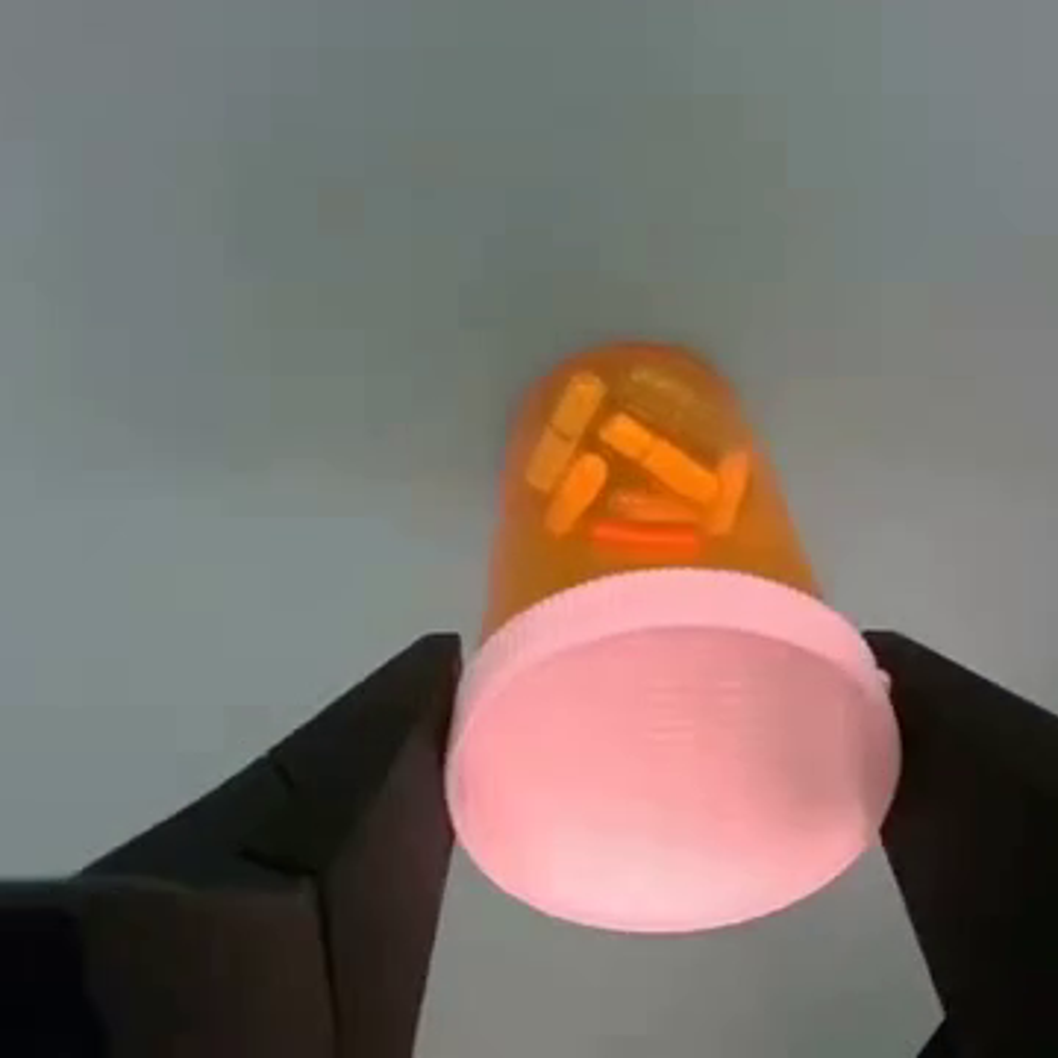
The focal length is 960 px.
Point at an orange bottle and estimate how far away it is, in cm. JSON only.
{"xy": [674, 745], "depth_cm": 8.9}
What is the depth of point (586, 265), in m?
0.130
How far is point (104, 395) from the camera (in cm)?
14.2
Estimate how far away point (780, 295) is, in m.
0.131
